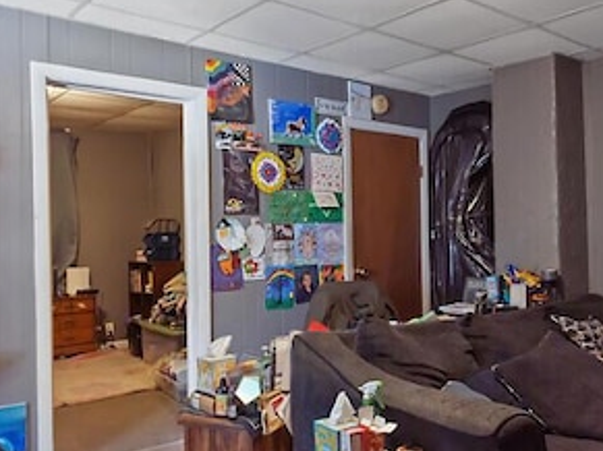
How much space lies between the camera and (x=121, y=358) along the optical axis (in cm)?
626

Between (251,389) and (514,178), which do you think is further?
(514,178)

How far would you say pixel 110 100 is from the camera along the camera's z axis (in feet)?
17.9

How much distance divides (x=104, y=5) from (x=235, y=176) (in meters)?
1.18

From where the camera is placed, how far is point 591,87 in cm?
375

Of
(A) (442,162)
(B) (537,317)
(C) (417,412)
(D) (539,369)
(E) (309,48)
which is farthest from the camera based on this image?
(A) (442,162)

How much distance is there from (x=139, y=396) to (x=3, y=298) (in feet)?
6.28

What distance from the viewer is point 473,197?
14.5ft

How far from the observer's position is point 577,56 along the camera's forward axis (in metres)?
3.69

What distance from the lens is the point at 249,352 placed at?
3.92 metres

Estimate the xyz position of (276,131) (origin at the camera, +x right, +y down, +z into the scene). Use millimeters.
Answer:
(-133, -605, 4035)

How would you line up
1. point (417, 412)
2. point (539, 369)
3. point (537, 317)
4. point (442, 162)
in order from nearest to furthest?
point (417, 412)
point (539, 369)
point (537, 317)
point (442, 162)

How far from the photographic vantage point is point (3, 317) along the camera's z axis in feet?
10.6

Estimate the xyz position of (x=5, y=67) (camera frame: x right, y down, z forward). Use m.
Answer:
(-1.41, -0.76, 3.25)

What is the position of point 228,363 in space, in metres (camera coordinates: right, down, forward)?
(-0.28, 0.57, 2.58)

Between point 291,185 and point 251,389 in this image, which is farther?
point 291,185

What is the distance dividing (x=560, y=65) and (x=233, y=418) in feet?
9.37

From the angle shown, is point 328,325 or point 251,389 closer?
point 251,389

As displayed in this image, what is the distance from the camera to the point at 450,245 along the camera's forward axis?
4.61m

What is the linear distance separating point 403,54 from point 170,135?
385 cm

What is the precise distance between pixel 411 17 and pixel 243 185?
1.45 meters

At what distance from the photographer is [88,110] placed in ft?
19.5

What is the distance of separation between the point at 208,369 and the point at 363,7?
186cm
